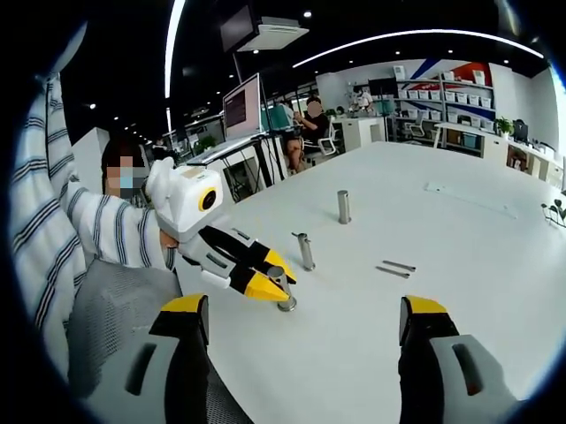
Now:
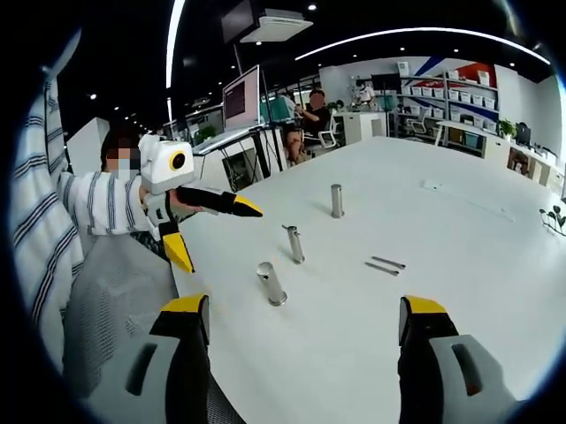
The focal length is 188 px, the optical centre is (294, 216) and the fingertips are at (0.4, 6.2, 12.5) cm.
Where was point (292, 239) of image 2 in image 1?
[302, 246]
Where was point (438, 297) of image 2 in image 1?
[439, 297]
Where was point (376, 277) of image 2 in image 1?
[386, 281]
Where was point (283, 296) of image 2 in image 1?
[293, 302]
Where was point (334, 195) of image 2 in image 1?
[341, 201]
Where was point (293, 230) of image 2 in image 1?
[303, 238]
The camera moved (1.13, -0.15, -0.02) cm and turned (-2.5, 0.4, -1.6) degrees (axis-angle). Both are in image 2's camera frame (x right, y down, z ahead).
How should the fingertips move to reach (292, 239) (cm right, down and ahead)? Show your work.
Same point in image 1: (302, 246)
Lens distortion: small
Without the rotation = (302, 246) rotated by (2.5, -0.4, 1.6) degrees = (300, 238)
Shift in x = 300 - 292 = 8 px, too small to triangulate
Depth by eye ≈ 25.5 cm
Right of the camera = (x - centre x) × depth / focal length = (292 - 294) × 25.5 / 188 = -0.3 cm
Down from the camera = (y - centre y) × depth / focal length = (239 - 216) × 25.5 / 188 = 3.1 cm
Offset = (right, down, depth) - fingertips = (-0.3, 3.1, 25.5) - (0.4, 6.2, 12.5) = (-0.7, -3.1, 13.0) cm
Would closing now pinch that exact spot? no
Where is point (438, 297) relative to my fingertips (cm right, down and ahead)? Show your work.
Same point in image 1: (439, 297)
Lens distortion: too large to triangulate
Depth by eye ≈ 17.2 cm
Right of the camera ≈ 18.5 cm
Down from the camera ≈ 10.4 cm
Offset = (right, down, depth) - fingertips = (18.5, 10.4, 17.2) - (0.4, 6.2, 12.5) = (18.1, 4.2, 4.7) cm
Would closing now pinch that exact spot? no
